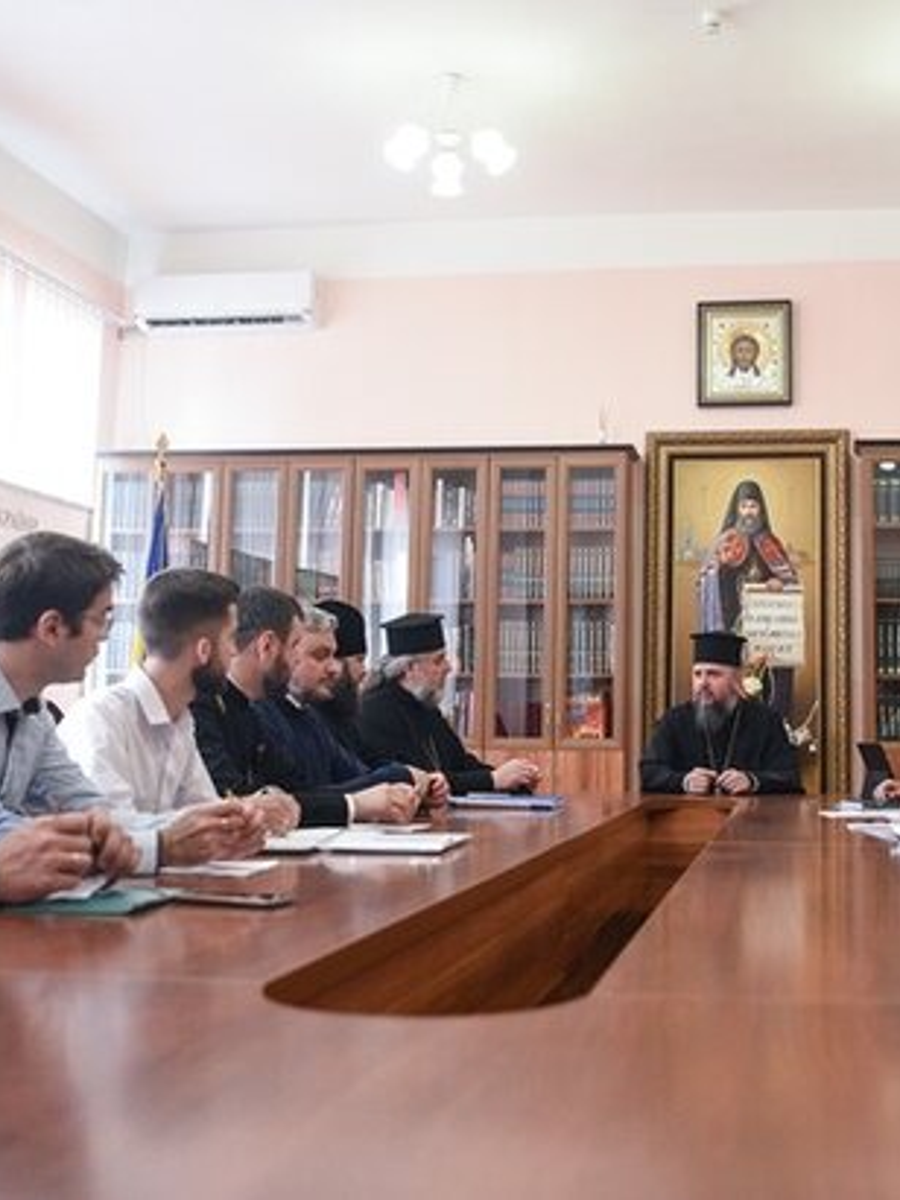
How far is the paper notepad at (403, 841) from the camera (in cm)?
220.7
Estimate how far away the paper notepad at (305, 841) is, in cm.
221.3
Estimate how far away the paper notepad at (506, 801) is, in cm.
356.1
